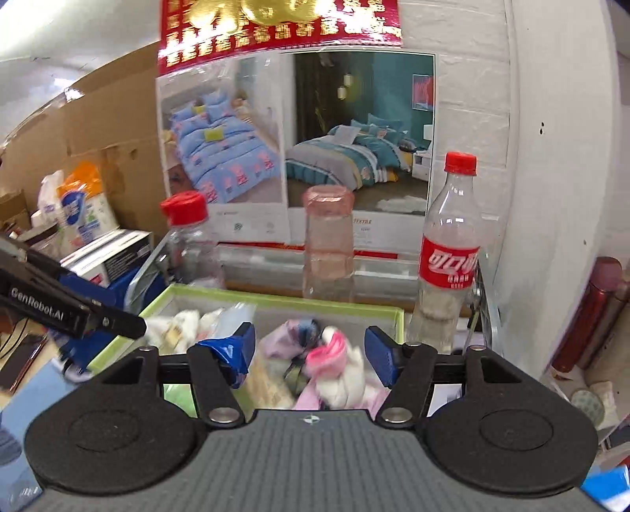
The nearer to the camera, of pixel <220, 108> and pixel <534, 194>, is pixel <534, 194>.
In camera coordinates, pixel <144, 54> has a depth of 13.8 inches.
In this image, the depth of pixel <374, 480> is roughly 1.5 inches.
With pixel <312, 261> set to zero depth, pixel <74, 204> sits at 4.6 inches.
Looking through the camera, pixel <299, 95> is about 13.5 inches away.
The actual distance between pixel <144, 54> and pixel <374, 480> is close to 22.7 inches.
